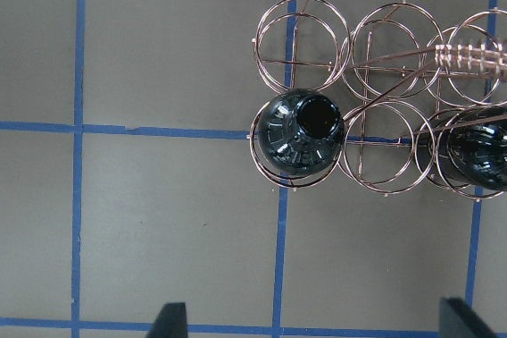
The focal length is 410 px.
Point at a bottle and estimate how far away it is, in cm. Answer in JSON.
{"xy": [300, 124], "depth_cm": 23.7}
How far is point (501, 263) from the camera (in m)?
0.51
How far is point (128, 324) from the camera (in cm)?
50.3
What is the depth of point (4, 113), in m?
0.48
